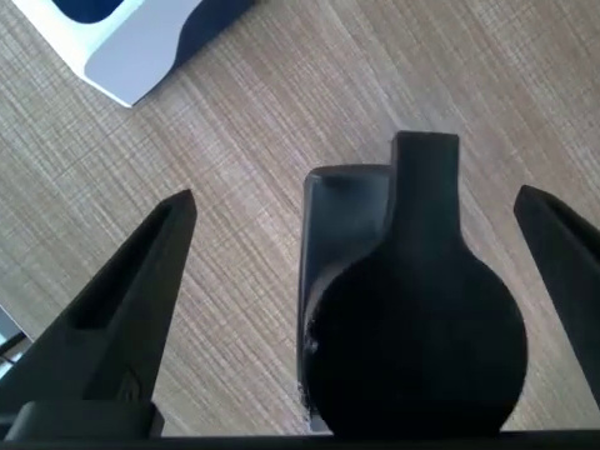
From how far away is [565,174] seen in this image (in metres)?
0.175

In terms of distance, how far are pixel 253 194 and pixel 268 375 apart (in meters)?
0.084

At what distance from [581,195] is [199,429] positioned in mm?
206

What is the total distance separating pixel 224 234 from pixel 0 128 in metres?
0.105

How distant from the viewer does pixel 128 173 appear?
181 millimetres

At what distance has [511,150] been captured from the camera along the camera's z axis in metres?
0.174

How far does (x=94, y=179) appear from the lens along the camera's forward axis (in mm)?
181

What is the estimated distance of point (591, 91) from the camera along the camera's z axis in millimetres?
171

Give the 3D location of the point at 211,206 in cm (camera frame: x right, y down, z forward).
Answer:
(-3.8, -0.8, 18.2)

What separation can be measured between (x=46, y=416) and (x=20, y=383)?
11 millimetres

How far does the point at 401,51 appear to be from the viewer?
17.3cm

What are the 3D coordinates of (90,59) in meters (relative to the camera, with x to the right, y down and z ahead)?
(-0.064, -0.051, 0.129)

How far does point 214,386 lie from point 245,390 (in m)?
0.015

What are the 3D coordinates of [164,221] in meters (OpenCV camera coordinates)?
(-0.034, -0.001, 0.104)

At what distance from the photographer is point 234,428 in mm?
194

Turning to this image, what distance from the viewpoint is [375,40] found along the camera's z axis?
0.173 meters

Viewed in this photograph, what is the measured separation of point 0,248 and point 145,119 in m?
0.087

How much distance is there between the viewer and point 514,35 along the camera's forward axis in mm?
170
